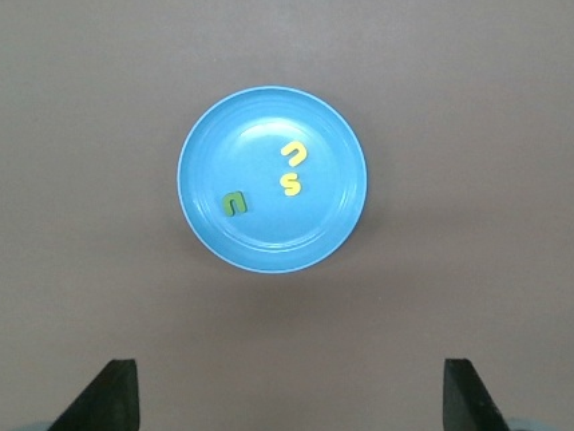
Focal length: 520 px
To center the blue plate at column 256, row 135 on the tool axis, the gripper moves 64 millimeters to the left and 69 millimeters up.
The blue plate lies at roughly 556 millimeters from the camera.
